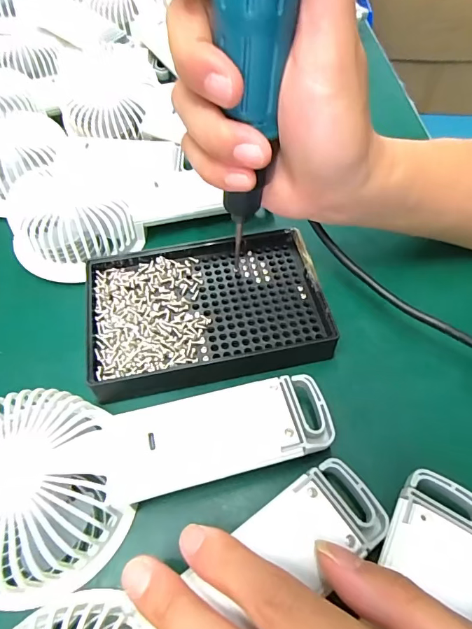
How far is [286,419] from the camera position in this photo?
0.624 feet

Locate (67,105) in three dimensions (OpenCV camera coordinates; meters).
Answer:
(-0.144, -0.179, 0.342)

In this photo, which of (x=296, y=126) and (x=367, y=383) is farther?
(x=367, y=383)

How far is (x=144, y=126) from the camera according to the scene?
32.2cm

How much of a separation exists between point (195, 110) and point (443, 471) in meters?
0.21

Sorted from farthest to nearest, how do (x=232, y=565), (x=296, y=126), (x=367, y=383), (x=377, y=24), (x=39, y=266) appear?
(x=377, y=24) → (x=39, y=266) → (x=367, y=383) → (x=296, y=126) → (x=232, y=565)

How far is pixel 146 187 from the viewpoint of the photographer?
11.62 inches

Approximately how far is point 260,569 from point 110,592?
3.01 inches

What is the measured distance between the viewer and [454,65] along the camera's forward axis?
146.2cm

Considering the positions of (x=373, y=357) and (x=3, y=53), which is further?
(x=3, y=53)

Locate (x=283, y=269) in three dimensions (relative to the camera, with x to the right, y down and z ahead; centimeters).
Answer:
(3.1, -3.0, 26.0)

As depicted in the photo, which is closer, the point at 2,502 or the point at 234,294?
the point at 2,502

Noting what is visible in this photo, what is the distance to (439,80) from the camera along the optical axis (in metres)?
1.50

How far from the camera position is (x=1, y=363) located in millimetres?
237

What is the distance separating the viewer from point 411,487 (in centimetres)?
17.9

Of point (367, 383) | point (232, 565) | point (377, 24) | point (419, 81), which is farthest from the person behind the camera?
point (419, 81)

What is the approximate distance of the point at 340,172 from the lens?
0.18 meters

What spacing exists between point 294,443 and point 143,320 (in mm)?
111

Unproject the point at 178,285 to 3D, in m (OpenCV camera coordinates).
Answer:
(-0.036, -0.018, 0.252)

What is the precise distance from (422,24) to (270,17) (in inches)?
64.67

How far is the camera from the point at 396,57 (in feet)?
4.75

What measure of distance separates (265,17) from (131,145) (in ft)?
0.65

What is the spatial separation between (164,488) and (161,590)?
1.67 inches
